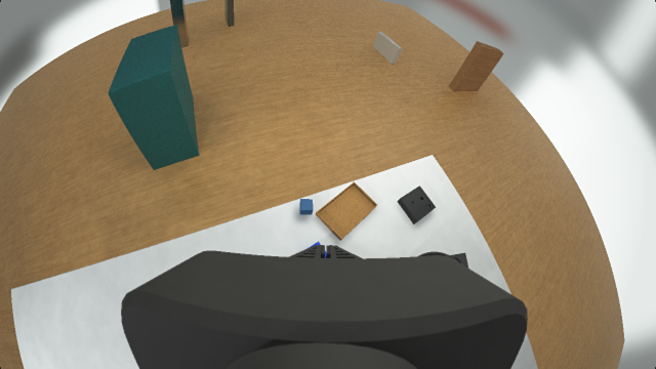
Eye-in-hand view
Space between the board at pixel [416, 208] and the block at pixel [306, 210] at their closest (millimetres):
172 mm
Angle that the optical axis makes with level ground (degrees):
58°
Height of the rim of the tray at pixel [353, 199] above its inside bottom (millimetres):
8 mm
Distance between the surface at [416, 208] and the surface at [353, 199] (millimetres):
129 mm
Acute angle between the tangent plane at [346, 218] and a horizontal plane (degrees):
0°
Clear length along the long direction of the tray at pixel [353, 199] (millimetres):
95 mm
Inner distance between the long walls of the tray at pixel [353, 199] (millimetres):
60 mm
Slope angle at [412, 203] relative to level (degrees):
1°
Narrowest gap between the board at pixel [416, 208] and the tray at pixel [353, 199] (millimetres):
50 mm
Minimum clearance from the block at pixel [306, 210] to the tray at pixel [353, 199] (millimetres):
6 mm
